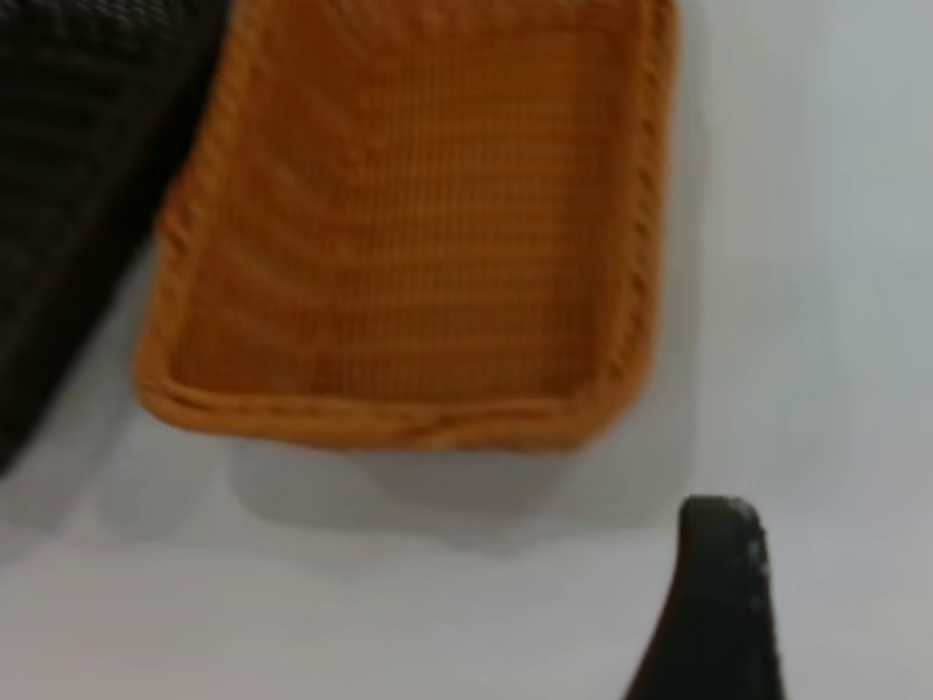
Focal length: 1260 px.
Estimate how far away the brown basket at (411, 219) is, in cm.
55.0
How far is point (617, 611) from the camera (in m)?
0.47
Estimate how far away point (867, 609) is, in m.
0.46
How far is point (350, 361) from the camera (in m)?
0.56
